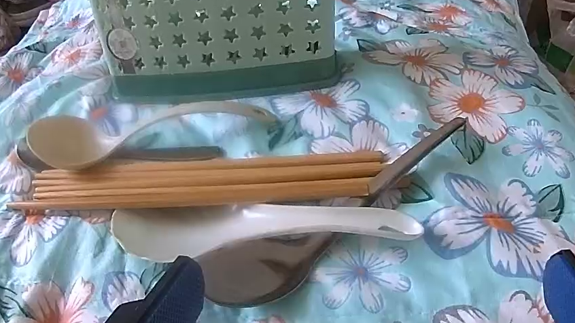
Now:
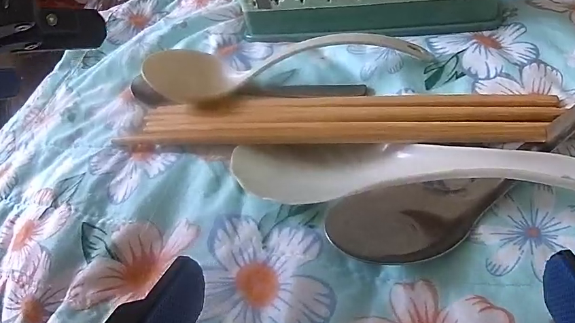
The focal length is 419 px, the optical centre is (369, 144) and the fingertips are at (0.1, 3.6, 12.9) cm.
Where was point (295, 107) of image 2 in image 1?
[159, 171]
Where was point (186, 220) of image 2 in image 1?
[81, 279]
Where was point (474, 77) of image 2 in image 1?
[310, 136]
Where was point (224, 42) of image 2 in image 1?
[95, 104]
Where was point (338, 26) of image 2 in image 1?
[194, 89]
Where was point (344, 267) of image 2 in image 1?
[212, 310]
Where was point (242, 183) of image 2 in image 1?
[122, 244]
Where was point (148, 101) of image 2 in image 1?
[33, 166]
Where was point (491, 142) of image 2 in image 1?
[322, 198]
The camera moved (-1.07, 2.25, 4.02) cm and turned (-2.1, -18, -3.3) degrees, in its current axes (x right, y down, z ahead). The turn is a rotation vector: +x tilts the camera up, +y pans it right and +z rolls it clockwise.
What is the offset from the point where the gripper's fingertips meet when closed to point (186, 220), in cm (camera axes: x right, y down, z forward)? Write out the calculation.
Match in image 1: (81, 279)
Lens distortion: too large to triangulate
Estimated depth ≈ 18.0 cm
Right of the camera ≈ -8.5 cm
Down from the camera ≈ 3.6 cm
Offset = (right, down, depth) − fingertips = (-8.5, 3.6, 18.0) − (0.1, 3.6, 12.9) = (-8.6, 0.0, 5.1) cm
Between the fingers? no
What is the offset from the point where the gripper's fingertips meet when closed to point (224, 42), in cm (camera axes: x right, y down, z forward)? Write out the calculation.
Match in image 1: (95, 104)
Lens distortion: significant, but it mostly cancels in the depth
Corrected for the turn = (95, 104) rotated by (2.1, 18, 3.3) degrees = (257, 84)
Disparity in y = 84 − 42 = 42 px
Pixels from centre = 84 − 144 = -60 px
Depth = (focal length × move down − pixels from centre × move ahead) / disparity = (419 × 2.25 − (-60) × 4.02) / 42 = (942.75 − (-241.2)) / 42 = 1183.95 / 42 = 28.2 cm
Right of the camera ≈ -10.4 cm
Down from the camera ≈ -7.3 cm
Offset = (right, down, depth) − fingertips = (-10.4, -7.3, 28.2) − (0.1, 3.6, 12.9) = (-10.5, -10.9, 15.3) cm
Between the fingers? no
